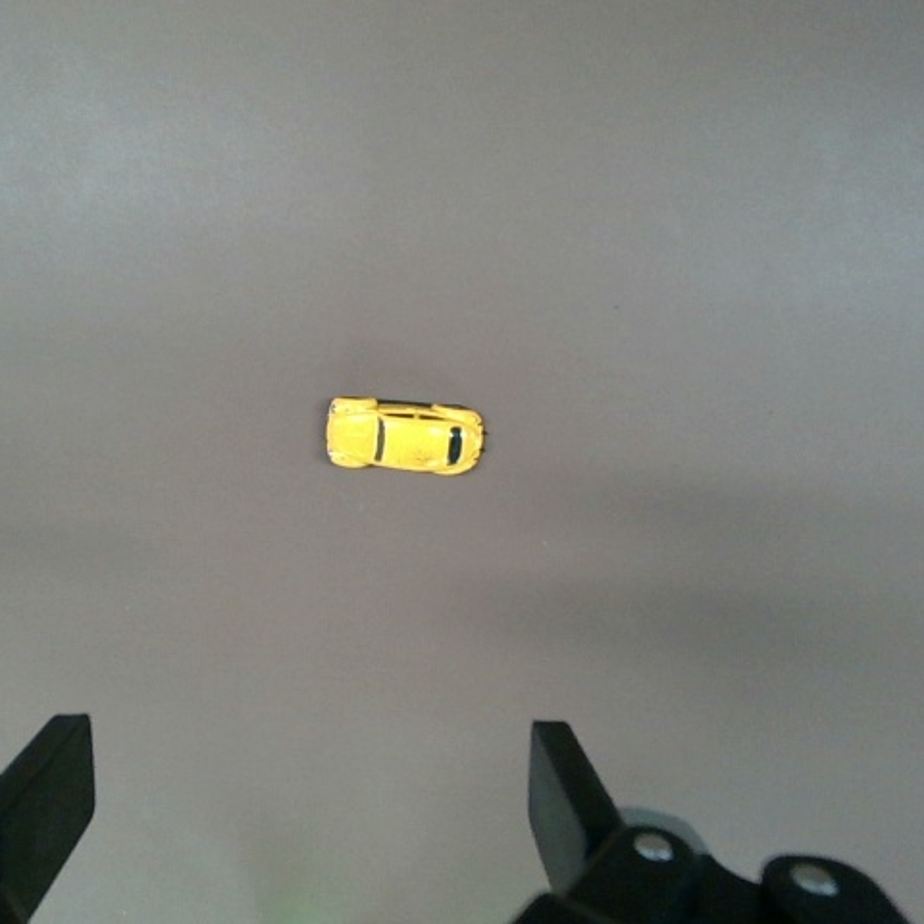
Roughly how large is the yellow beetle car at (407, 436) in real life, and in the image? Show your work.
Real size ≈ 10.3 cm
Endpoints: (328, 430), (481, 442)
Apparent size = √((481 - 328)² + (442 - 430)²) = 153 px
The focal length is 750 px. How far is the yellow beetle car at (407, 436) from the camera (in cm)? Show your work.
Depth = focal length · real size / apparent size = 750 · 10.3 / 153 = 50.5 cm
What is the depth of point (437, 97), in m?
0.472
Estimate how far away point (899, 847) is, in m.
0.576
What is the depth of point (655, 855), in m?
0.101
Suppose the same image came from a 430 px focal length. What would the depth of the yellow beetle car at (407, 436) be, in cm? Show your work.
Depth = focal length · real size / apparent size = 430 · 10.3 / 153 = 28.9 cm
